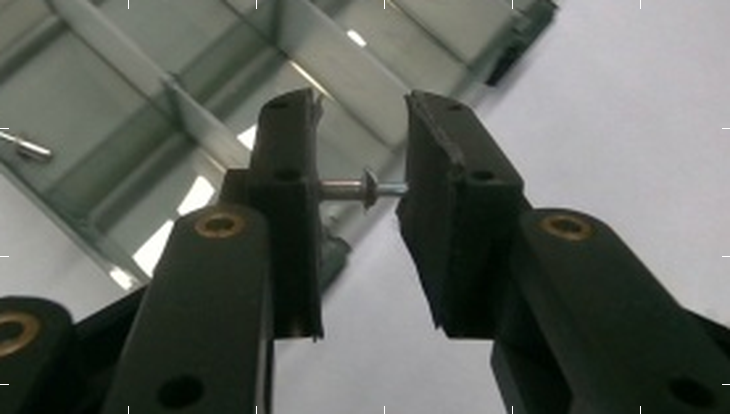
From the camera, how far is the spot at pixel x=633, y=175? The photo places the spot at pixel x=633, y=175 at a depth of 23.4 cm.
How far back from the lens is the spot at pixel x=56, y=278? Seen from the camera, the spot at pixel x=56, y=278 lies at a depth of 18.1 cm.
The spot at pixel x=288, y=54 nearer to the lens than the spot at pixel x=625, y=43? yes
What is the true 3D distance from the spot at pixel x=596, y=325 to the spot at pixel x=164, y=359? Measured in 3D, the distance from the spot at pixel x=596, y=325 to the spot at pixel x=164, y=359 is 4.6 cm.
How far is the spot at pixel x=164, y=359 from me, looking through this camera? Seen from the camera, the spot at pixel x=164, y=359 lies at a depth of 5.7 cm.
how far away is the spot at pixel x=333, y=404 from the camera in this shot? The spot at pixel x=333, y=404 lies at roughly 19.2 cm from the camera.
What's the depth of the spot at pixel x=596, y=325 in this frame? Judging by eye, the spot at pixel x=596, y=325 is 6.4 cm from the camera.
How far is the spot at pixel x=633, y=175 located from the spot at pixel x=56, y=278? The segment joining the spot at pixel x=633, y=175 and the spot at pixel x=56, y=278 has a length of 21.8 cm.
